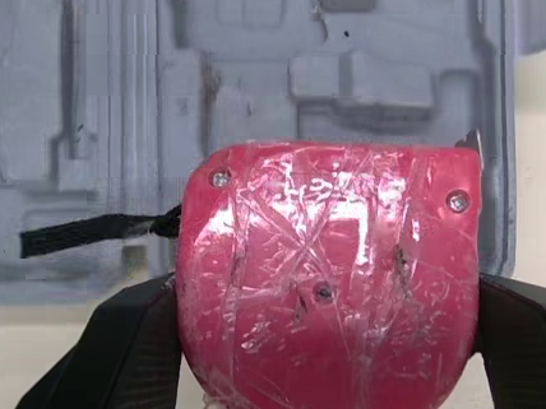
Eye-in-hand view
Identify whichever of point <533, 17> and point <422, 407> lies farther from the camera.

Point <533, 17> is more distant.

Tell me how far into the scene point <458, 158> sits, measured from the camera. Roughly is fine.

I'd say 0.10 meters.

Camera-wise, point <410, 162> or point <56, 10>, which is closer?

Point <410, 162> is nearer the lens.

